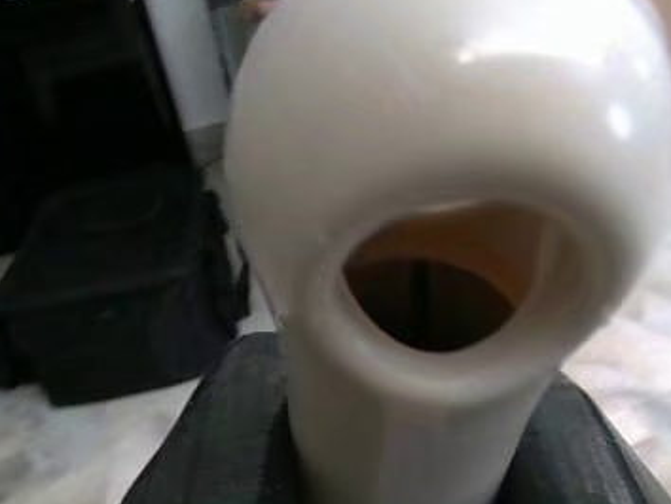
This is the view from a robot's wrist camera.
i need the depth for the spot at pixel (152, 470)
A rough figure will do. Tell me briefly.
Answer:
Close to 78 millimeters.
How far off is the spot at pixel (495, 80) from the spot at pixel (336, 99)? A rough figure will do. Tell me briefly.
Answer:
roughly 12 millimeters
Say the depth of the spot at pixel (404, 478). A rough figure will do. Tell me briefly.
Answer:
The spot at pixel (404, 478) sits about 66 millimeters away.
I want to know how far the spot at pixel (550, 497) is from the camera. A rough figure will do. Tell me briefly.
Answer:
The spot at pixel (550, 497) sits about 64 millimeters away.
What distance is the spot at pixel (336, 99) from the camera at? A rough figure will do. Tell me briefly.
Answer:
The camera is 62 millimeters from the spot at pixel (336, 99).
